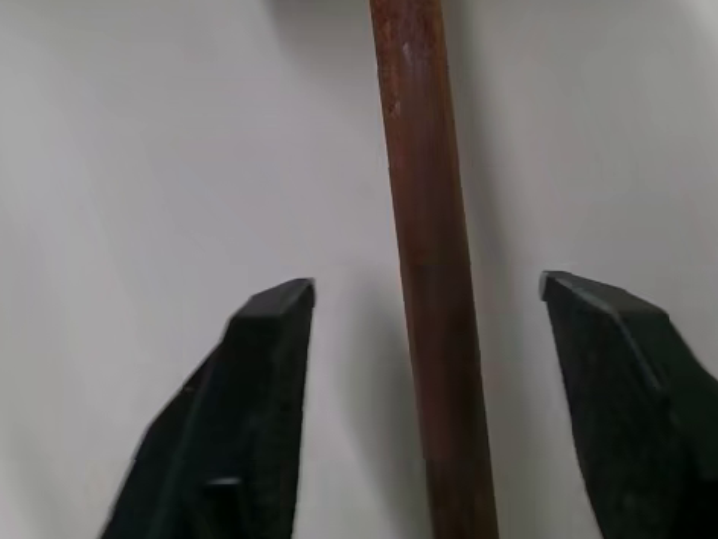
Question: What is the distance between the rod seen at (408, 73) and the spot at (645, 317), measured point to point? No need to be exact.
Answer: roughly 54 millimetres

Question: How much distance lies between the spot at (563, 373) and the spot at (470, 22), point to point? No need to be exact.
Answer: roughly 87 millimetres

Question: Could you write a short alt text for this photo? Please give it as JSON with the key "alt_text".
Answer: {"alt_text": "A reddish-brown stick between two black gripper fingers, against a plain whitish surface"}

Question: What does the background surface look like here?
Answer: A plain, pale whitish-grey surface

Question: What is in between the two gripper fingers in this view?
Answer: A long, straight reddish-brown stick is between the two gripper fingers.

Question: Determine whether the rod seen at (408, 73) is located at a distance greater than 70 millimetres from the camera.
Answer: yep

